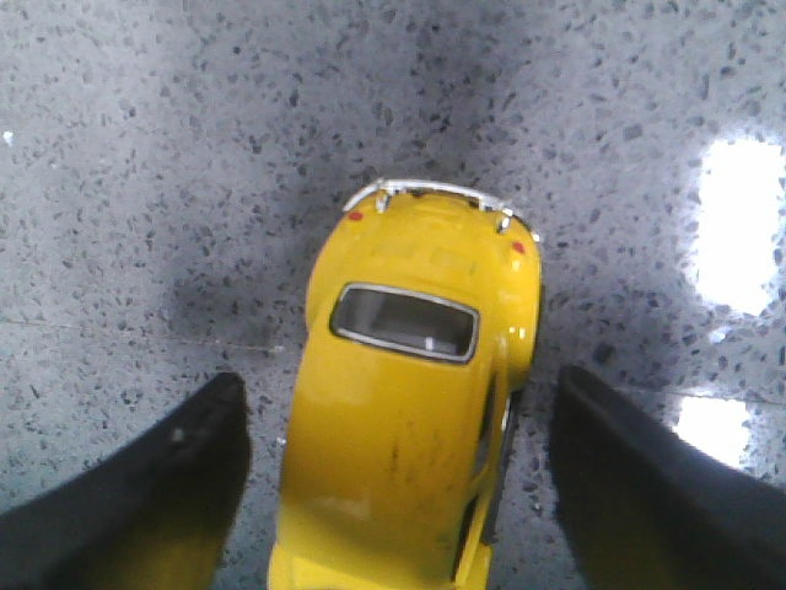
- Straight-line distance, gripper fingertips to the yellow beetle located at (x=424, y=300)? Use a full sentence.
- The distance from the fingertips to the yellow beetle located at (x=424, y=300) is 31 millimeters.
